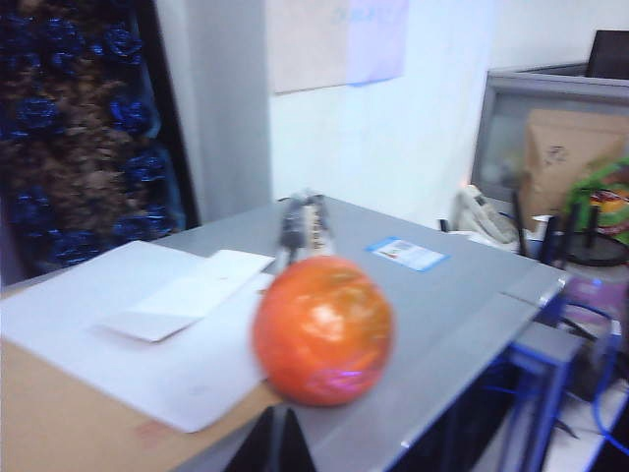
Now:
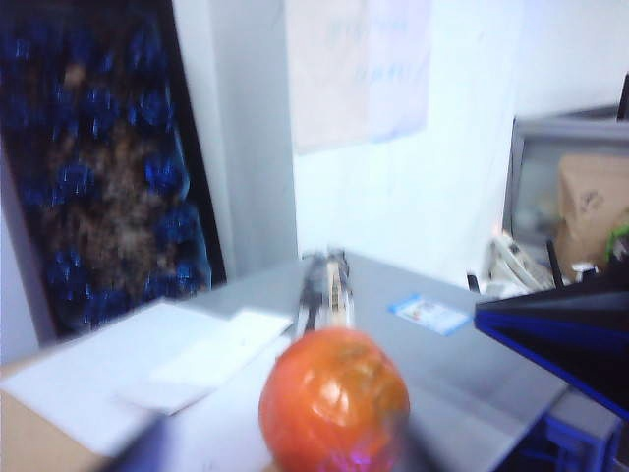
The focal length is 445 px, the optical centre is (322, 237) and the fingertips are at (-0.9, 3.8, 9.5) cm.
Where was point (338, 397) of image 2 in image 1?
[331, 316]
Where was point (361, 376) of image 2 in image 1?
[352, 297]
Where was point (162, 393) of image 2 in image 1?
[146, 324]
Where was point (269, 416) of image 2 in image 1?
[261, 336]
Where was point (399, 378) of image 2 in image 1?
[388, 300]
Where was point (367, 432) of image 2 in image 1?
[358, 347]
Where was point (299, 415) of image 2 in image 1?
[292, 333]
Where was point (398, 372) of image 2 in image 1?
[386, 296]
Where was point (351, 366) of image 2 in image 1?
[343, 289]
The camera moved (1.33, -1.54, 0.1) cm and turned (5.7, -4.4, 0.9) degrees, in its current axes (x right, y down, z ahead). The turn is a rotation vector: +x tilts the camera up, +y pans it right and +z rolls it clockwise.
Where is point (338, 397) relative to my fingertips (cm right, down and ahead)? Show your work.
Same point in image 1: (331, 316)
Lens distortion: small
With the camera's turn undone = (331, 316) rotated by (-5.7, 4.4, -0.9) degrees = (368, 363)
Shift in y = 363 − 397 = -34 px
Pixels from centre = 363 − 237 = 126 px
Depth = (focal length × move down − pixels from centre × move ahead) ÷ shift = (445 × (-1.54) − 126 × 0.1) ÷ (-34) = (-685.3 − 12.6) ÷ (-34) = -697.9 ÷ (-34) = 20.5 cm
Right of the camera = (x − centre x) × depth ÷ focal length = (338 − 322) × 20.5 ÷ 445 = 0.7 cm
Down from the camera = (y − centre y) × depth ÷ focal length = (397 − 237) × 20.5 ÷ 445 = 7.4 cm
Offset = (right, down, depth) − fingertips = (0.7, 7.4, 20.5) − (-0.9, 3.8, 9.5) = (1.6, 3.6, 11.0) cm
Between the fingers? no
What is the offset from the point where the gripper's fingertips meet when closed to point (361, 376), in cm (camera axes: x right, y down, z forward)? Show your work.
Same point in image 1: (352, 297)
Lens distortion: small
With the camera's turn undone = (352, 297) rotated by (-5.7, 4.4, -0.9) degrees = (389, 343)
Shift in y = 343 − 376 = -33 px
Pixels from centre = 343 − 237 = 106 px
Depth = (focal length × move down − pixels from centre × move ahead) ÷ shift = (445 × (-1.54) − 106 × 0.1) ÷ (-33) = (-685.3 − 10.6) ÷ (-33) = -695.9 ÷ (-33) = 21.1 cm
Right of the camera = (x − centre x) × depth ÷ focal length = (361 − 322) × 21.1 ÷ 445 = 1.8 cm
Down from the camera = (y − centre y) × depth ÷ focal length = (376 − 237) × 21.1 ÷ 445 = 6.6 cm
Offset = (right, down, depth) − fingertips = (1.8, 6.6, 21.1) − (-0.9, 3.8, 9.5) = (2.7, 2.8, 11.6) cm
Between the fingers? no
